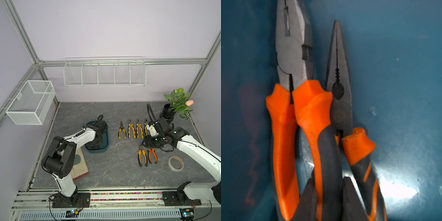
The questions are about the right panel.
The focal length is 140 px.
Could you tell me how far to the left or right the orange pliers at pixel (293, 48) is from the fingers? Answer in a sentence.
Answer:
The lateral shift required before the jaws line up with the orange pliers at pixel (293, 48) is 0.018 metres to the left.
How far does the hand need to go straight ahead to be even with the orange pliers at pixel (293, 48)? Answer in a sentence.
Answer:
The orange pliers at pixel (293, 48) lie ahead of the gripper tips, along the gripper axis, by 0.024 metres.
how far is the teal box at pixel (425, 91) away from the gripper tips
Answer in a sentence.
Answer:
The distance from the fingertips to the teal box at pixel (425, 91) is 0.090 metres.
